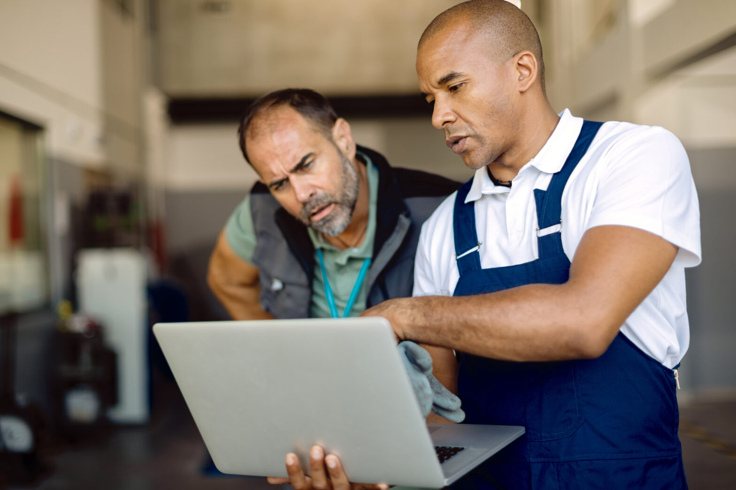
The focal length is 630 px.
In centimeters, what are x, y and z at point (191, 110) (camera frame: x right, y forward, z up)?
(-240, 859, 182)

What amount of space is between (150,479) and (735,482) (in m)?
3.21

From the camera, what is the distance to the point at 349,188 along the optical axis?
180cm

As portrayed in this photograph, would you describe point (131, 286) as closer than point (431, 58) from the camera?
No

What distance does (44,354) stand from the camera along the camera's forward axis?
15.4ft

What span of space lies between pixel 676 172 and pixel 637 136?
93 millimetres

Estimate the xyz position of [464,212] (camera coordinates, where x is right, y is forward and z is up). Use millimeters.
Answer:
(205, 1343, 69)

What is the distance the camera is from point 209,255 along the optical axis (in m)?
8.76

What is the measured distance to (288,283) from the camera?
188 centimetres

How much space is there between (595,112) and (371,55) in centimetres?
288

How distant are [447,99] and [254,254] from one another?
35.6 inches

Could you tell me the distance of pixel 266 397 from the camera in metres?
0.94

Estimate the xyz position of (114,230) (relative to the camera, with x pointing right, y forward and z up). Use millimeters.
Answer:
(-2162, 5395, 124)

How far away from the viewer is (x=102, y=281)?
16.4 ft

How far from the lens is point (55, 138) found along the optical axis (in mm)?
5145

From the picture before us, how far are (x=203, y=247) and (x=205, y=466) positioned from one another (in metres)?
5.32

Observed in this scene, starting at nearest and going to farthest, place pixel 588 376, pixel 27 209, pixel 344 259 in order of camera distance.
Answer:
1. pixel 588 376
2. pixel 344 259
3. pixel 27 209

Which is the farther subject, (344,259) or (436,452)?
(344,259)

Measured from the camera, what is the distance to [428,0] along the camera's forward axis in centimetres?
767

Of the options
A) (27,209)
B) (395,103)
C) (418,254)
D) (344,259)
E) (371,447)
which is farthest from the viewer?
(395,103)

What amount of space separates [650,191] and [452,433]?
53 centimetres

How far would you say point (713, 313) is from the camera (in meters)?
4.97

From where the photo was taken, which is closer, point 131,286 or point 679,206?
point 679,206
